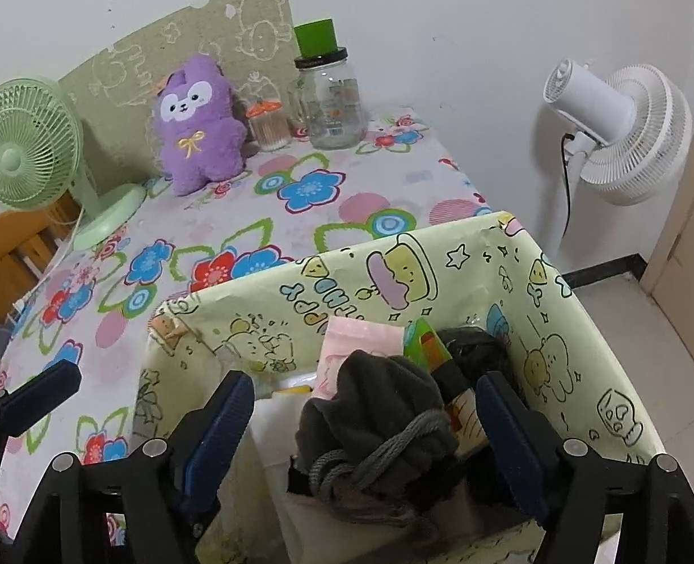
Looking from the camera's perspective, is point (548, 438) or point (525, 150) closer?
point (548, 438)

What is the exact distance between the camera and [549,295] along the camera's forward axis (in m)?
0.132

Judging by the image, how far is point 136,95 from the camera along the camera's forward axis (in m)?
0.474

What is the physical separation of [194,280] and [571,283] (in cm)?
117.3

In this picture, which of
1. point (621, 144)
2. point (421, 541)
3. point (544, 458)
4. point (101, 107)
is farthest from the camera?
point (101, 107)

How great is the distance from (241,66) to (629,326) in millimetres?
1311

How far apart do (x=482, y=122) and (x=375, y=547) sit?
69.0cm

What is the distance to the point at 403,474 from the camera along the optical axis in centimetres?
10.3

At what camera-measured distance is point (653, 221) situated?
2.702ft

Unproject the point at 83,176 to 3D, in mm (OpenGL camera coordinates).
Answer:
(-446, 177, -445)

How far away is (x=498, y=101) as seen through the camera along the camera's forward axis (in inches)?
22.36

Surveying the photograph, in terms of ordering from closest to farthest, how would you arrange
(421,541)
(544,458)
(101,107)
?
(544,458) < (421,541) < (101,107)

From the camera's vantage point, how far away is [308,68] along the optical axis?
0.390 m

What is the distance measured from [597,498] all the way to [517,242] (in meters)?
0.126

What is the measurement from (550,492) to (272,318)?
0.149 m

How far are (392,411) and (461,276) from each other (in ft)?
0.307

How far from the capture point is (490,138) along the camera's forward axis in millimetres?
624

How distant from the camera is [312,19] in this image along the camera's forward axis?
1.452 feet

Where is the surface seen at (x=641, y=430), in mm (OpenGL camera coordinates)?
(99, -51, -79)

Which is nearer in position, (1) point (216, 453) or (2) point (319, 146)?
(1) point (216, 453)

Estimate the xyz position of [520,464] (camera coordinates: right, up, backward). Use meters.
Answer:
(0.043, -0.046, -0.071)

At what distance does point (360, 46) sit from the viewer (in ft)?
1.592

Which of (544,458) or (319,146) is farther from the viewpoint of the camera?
(319,146)
